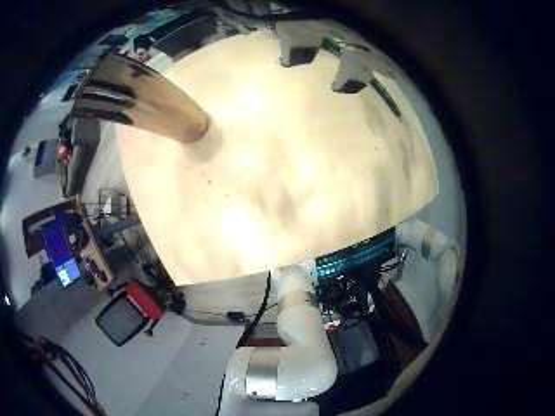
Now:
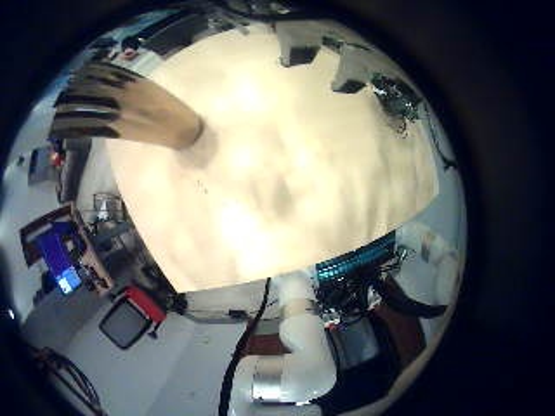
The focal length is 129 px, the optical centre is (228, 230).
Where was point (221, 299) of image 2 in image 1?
[220, 300]
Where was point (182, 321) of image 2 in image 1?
[180, 321]
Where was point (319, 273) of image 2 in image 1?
[319, 269]
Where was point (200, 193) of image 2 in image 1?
[204, 186]
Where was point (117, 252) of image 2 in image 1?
[118, 248]
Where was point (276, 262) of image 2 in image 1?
[276, 255]
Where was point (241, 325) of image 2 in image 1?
[240, 327]
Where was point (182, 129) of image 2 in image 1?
[191, 123]
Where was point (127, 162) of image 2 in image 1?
[135, 155]
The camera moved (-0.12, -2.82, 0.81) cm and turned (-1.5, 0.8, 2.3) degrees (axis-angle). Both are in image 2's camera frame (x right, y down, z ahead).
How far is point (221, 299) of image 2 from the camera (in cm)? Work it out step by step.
Match in image 1: (220, 300)
Lens distortion: too large to triangulate
Estimated depth ~ 138.8 cm
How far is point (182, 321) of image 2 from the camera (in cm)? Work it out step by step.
Match in image 1: (180, 321)
Lens distortion: too large to triangulate
Estimated depth ~ 160.0 cm
